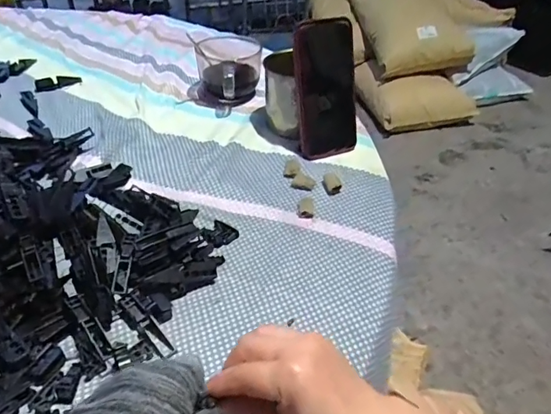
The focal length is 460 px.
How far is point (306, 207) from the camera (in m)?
0.48
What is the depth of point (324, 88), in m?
0.54
